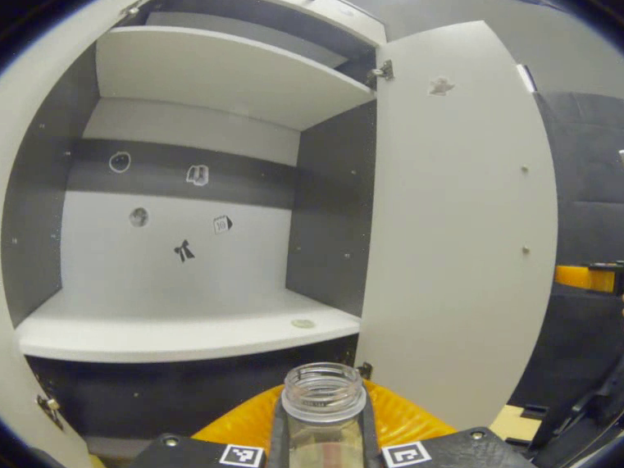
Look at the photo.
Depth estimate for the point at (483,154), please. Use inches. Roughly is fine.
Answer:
10 in
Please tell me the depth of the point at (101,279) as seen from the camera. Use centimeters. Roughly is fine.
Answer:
39 cm
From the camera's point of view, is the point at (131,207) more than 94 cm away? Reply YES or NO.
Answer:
NO
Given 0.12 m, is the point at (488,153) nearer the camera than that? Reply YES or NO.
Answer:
NO
